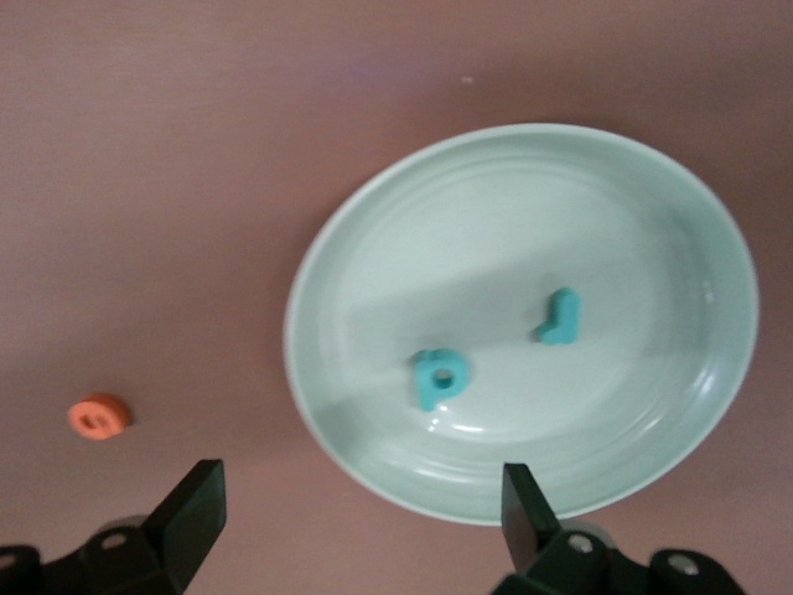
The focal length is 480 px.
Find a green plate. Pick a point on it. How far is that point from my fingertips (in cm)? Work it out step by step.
Where the fingertips would meet: at (367, 474), depth ≈ 16.4 cm
Green plate: at (496, 223), depth ≈ 20.4 cm
Forward = object depth - fingertip depth = 20.4 - 16.4 = 4.0 cm
Right of the fingertips ≈ 5.2 cm
Down from the fingertips ≈ -9.2 cm
Total distance = sqrt(forward^2 + right^2 + down^2) = sqrt(4.0^2 + 5.2^2 + (-9.2)^2) = 11.3 cm
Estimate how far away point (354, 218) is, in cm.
19.1
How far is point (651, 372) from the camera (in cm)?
22.8
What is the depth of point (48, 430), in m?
0.270
